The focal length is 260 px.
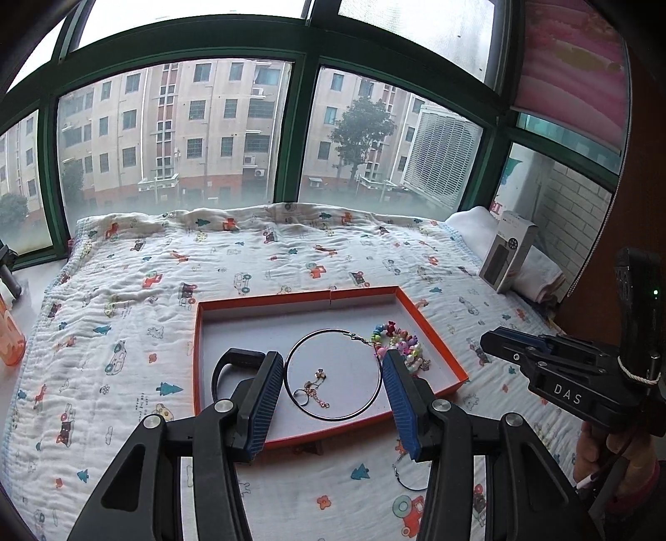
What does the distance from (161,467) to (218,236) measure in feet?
1.599

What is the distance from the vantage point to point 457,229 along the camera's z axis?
2.210ft

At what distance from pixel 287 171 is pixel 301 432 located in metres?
0.478

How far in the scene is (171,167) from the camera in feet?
1.376

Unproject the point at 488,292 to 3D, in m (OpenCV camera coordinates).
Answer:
(0.345, 0.007, 0.497)

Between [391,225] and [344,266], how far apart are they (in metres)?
0.254

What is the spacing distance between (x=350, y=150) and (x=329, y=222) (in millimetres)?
184

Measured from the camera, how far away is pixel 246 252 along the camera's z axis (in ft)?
1.469

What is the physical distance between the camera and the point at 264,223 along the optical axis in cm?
51.1

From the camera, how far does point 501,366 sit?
32.5 centimetres

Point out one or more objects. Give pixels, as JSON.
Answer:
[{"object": "hoop earring", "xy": [333, 417]}]

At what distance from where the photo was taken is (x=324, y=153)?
1.732 ft

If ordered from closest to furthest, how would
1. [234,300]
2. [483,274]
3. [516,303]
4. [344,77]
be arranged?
[234,300] < [344,77] < [516,303] < [483,274]

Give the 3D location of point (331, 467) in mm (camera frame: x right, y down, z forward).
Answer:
(-2, 164, 196)

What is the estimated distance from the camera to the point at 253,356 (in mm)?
255

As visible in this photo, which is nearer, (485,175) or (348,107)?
(348,107)

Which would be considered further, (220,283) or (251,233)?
(251,233)

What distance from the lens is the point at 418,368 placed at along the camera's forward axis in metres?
0.309
